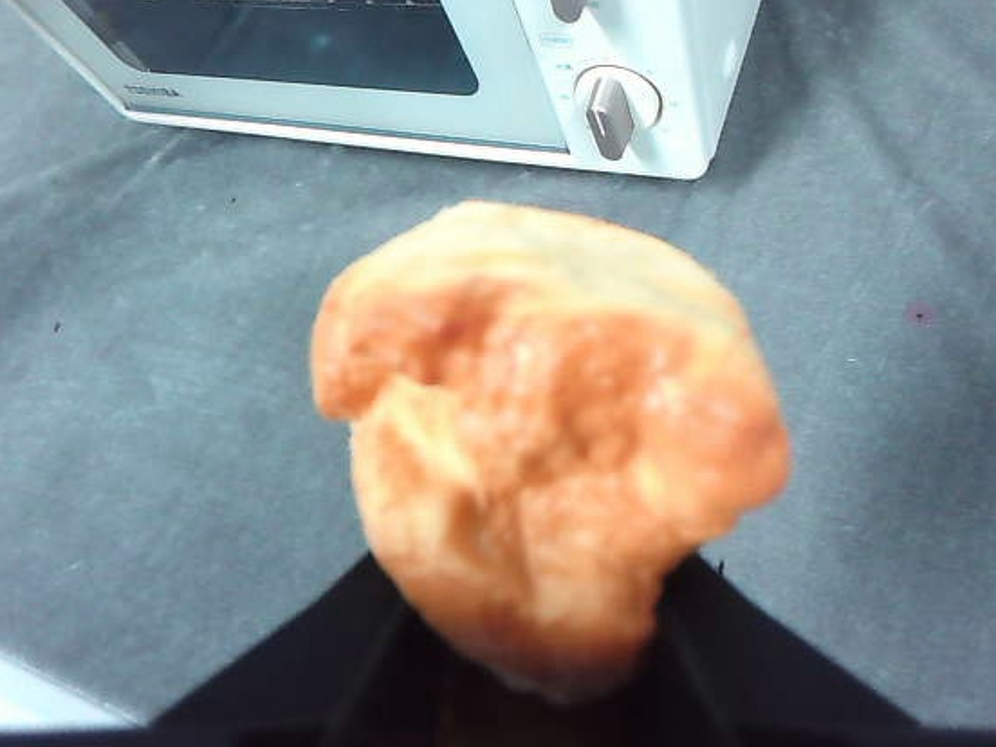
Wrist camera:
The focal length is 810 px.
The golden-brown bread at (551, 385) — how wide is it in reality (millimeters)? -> Approximately 45 mm
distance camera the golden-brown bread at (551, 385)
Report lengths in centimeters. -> Approximately 7.4 cm
